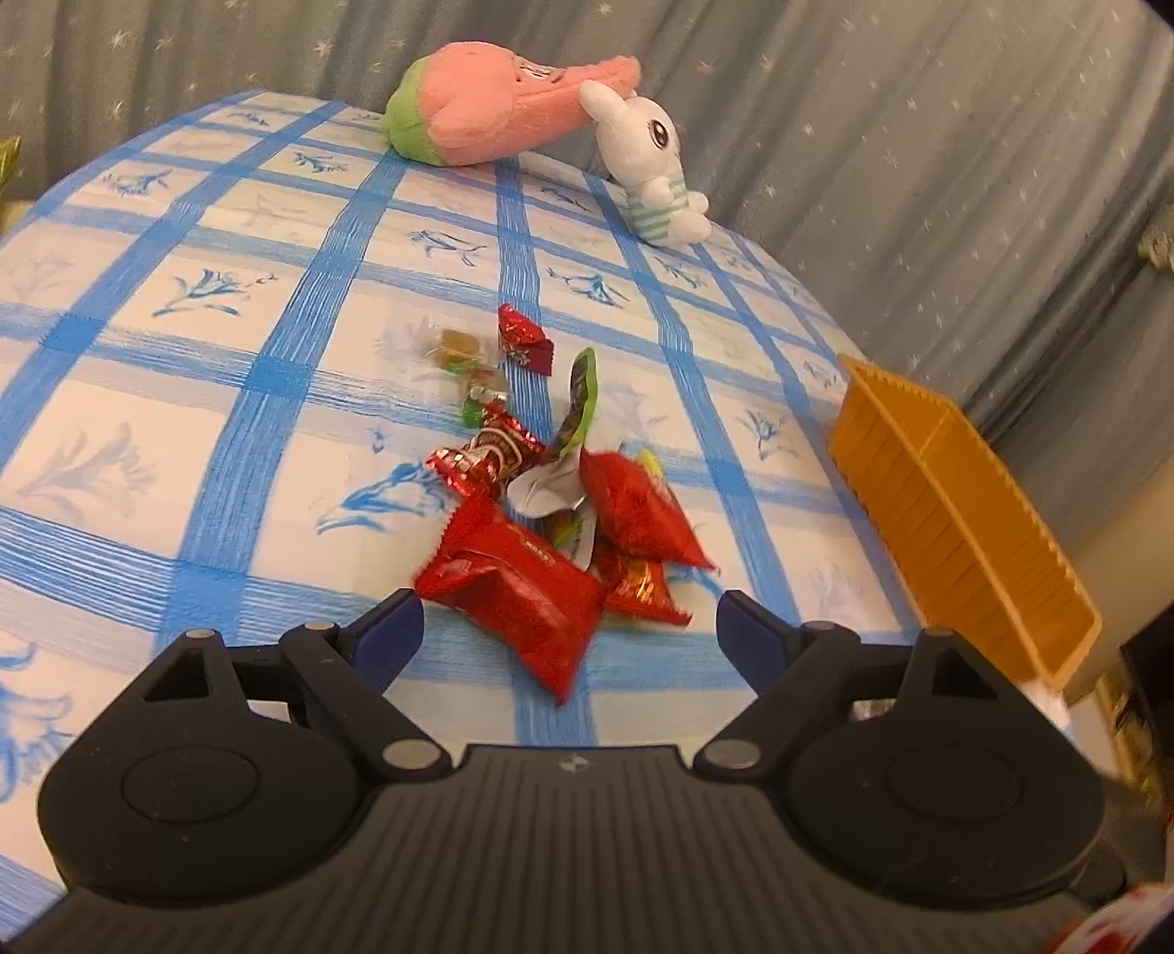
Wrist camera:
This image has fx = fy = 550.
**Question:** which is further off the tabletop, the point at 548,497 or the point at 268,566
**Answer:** point at 548,497

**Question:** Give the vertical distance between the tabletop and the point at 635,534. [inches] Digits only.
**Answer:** 1.3

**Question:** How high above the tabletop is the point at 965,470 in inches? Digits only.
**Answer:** 1.5

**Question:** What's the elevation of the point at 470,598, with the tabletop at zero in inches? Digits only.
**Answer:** 0.8

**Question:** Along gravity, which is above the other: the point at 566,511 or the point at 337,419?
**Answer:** point at 566,511

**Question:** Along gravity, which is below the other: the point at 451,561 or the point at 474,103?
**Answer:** point at 451,561

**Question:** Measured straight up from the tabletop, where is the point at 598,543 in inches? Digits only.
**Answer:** 0.9

